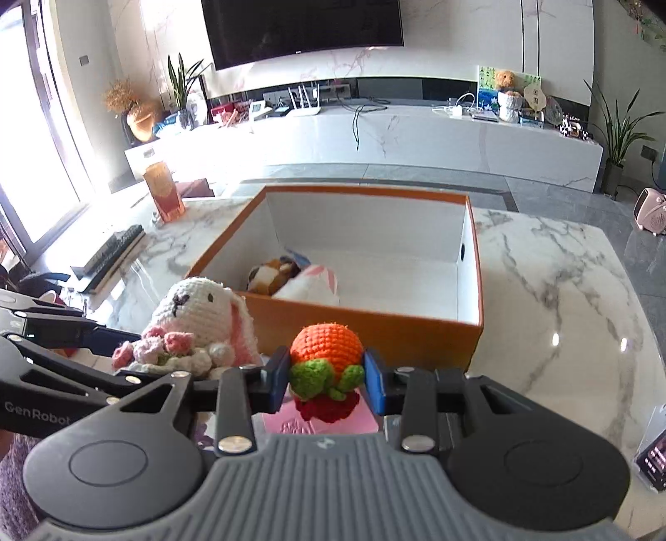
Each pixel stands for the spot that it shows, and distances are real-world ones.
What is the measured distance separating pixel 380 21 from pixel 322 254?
1540 mm

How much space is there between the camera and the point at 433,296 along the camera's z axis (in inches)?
15.74

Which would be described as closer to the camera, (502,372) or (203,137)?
(502,372)

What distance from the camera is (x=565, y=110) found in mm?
1248

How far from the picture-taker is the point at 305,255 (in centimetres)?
49.7

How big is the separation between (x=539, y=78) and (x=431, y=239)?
1.70m

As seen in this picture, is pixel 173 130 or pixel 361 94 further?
pixel 173 130

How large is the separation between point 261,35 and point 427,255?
181.3 centimetres

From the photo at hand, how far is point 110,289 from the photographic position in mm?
513

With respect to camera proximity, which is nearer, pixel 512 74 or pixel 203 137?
pixel 512 74

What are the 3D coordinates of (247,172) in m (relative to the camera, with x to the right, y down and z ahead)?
(-0.518, -0.698, 1.881)

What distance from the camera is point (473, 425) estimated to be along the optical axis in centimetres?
6.3

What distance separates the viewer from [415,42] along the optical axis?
1318 mm

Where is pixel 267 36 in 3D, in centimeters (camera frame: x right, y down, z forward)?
(-35.8, -145.5, 141.0)

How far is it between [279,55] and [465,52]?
1.08m

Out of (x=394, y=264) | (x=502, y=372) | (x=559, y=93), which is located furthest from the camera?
(x=559, y=93)

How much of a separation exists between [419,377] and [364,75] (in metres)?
1.94

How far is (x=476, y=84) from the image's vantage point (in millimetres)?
1407

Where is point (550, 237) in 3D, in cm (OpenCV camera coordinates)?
(40.7, -7.9, 46.3)

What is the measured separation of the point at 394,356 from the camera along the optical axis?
274 mm

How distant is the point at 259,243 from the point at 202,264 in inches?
5.15

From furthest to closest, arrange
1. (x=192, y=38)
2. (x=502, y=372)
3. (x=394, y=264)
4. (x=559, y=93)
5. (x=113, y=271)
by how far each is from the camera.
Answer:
(x=192, y=38) → (x=559, y=93) → (x=113, y=271) → (x=394, y=264) → (x=502, y=372)

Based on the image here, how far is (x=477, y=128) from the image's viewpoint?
1.36 metres
